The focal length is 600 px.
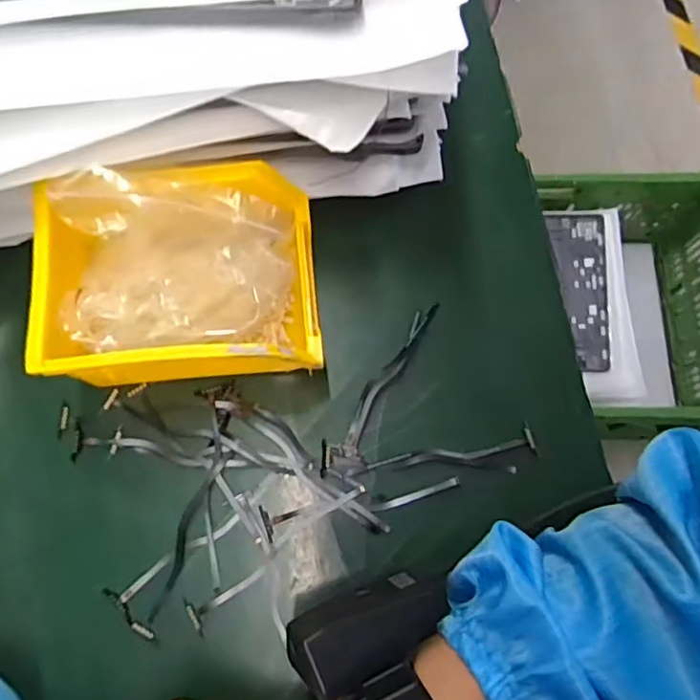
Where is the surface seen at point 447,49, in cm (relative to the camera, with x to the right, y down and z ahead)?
(4.3, -13.4, 26.7)

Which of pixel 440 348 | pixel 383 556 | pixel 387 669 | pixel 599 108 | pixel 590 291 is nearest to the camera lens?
pixel 387 669

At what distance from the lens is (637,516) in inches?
11.83

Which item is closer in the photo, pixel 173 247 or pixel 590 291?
pixel 173 247

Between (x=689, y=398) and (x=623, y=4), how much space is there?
2.935 feet

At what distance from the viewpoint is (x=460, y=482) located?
34.3 cm

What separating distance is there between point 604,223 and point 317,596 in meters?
0.80

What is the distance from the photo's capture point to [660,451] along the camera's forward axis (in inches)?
11.72

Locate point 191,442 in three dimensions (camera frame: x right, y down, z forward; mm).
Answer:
(-90, 52, 338)

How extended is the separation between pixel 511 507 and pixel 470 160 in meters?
0.22

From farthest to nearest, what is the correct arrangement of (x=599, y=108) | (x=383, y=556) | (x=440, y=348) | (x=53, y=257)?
(x=599, y=108)
(x=440, y=348)
(x=383, y=556)
(x=53, y=257)

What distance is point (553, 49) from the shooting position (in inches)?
50.05

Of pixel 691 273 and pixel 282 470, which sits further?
pixel 691 273

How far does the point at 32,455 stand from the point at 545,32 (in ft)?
4.37

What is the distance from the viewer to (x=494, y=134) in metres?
0.41

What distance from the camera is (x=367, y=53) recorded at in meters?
0.28

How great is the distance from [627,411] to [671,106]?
74.0 cm

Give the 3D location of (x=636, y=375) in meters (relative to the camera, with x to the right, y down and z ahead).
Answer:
(0.418, 0.037, 0.873)

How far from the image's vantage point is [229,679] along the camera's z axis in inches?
12.20

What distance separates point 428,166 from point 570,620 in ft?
0.85

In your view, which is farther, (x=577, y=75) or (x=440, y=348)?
(x=577, y=75)

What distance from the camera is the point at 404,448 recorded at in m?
0.35

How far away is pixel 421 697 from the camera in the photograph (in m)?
0.27
